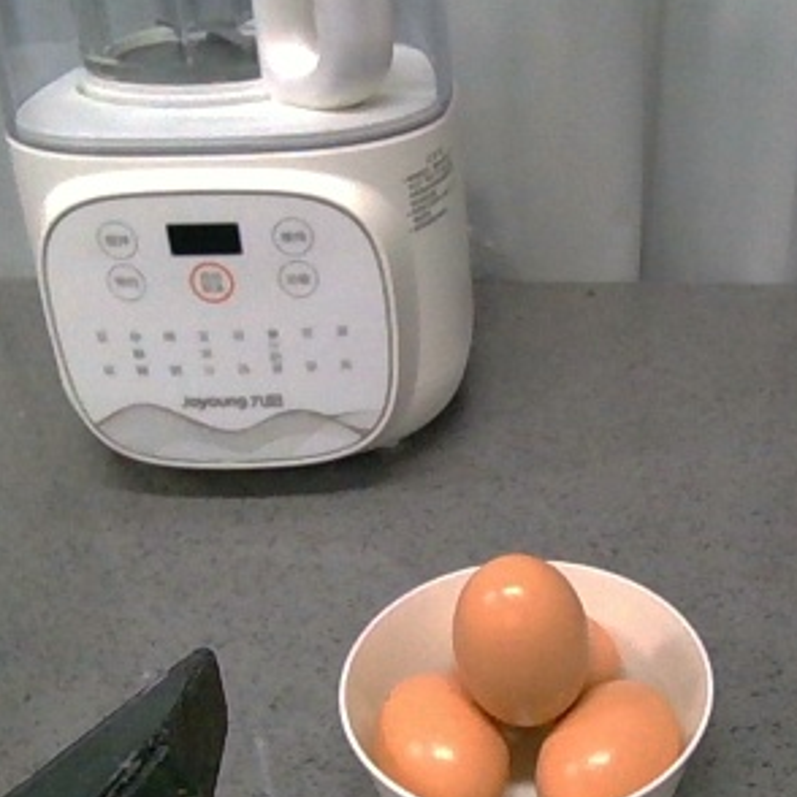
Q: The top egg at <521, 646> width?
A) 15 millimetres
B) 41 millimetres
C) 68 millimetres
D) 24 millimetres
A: B)
